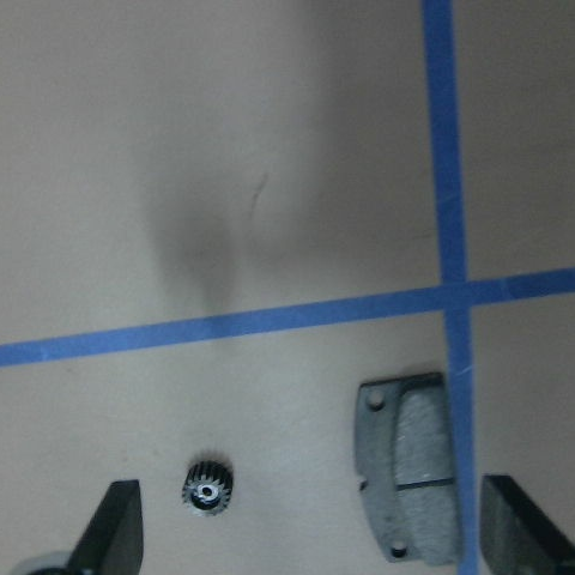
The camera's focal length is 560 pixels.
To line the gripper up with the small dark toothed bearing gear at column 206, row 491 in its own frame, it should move 38 mm left and 40 mm down.
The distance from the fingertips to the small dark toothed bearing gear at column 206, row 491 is 96 mm.
